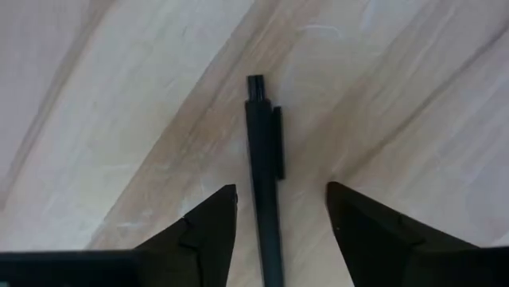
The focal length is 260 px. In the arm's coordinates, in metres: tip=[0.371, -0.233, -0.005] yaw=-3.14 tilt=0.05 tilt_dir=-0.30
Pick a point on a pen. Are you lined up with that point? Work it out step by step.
Pen: pixel (262, 159)
Spot straight below the gripper: (279, 184)
Error right in the image ≈ -0.008 m
Error up in the image ≈ 0.012 m
Image right, in the arm's axes = (cos(yaw), sin(yaw)) = (cos(-3.14), sin(-3.14)) = (-1.000, -0.002)
Image up, in the arm's axes = (-sin(yaw), cos(yaw)) = (0.002, -1.000)
Move = error right × image right + error up × image up = -0.008 × (-1.000, -0.002) + 0.012 × (0.002, -1.000) = (0.008, -0.012) m
New position = tip + move = (0.371, -0.233) + (0.008, -0.012) = (0.379, -0.245) m
Distance to move = √(0.008² + (-0.012)²) = 0.014 m
Lined up (within 0.02 m)? 0.014 < 0.02, so yes
